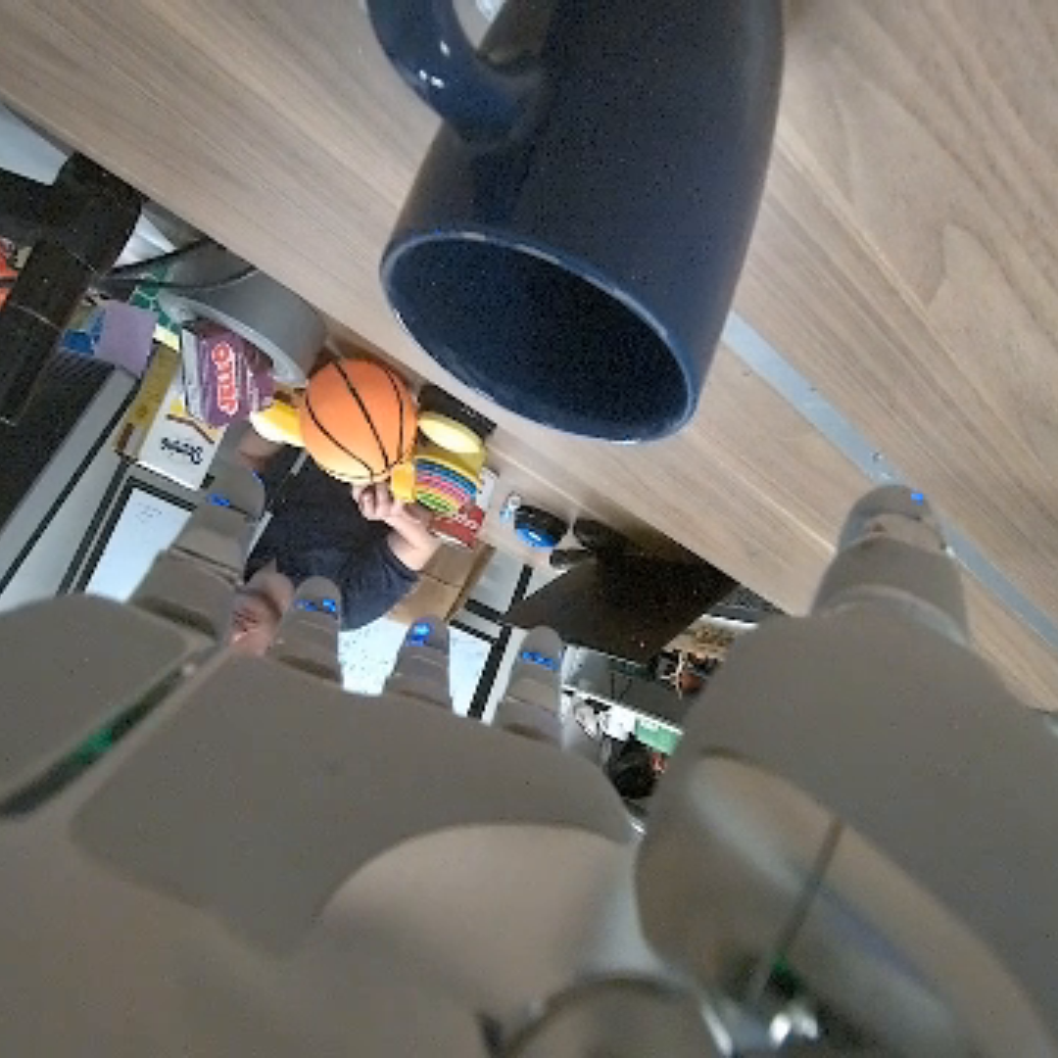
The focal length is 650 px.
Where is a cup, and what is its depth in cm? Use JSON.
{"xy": [568, 245], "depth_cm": 12.3}
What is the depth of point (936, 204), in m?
0.208
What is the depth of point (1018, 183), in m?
0.191
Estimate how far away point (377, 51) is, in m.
0.232
